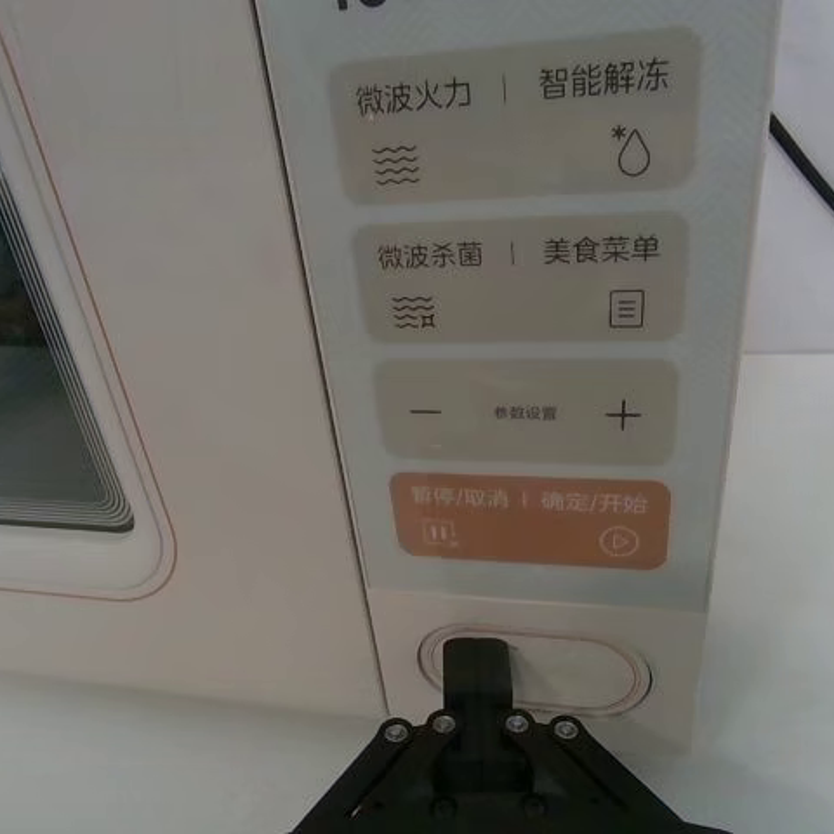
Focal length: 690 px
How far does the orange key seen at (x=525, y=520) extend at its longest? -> It comes to about 5.8 cm.
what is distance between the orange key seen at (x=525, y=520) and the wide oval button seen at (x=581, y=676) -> Around 4.8 cm.
